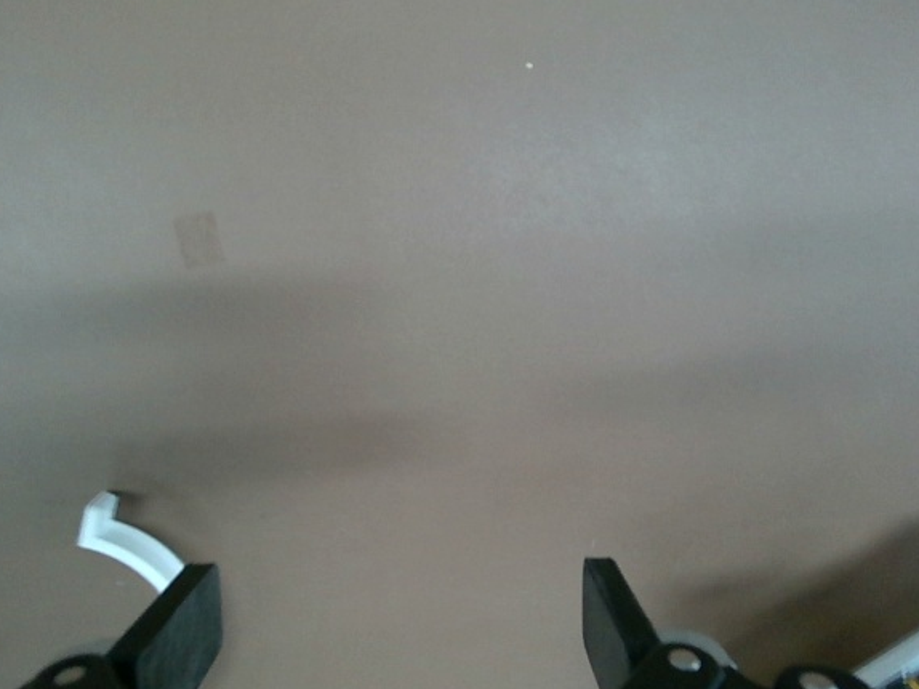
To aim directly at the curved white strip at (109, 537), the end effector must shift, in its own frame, down.
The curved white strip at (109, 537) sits 28.7 centimeters from the gripper's fingertips.
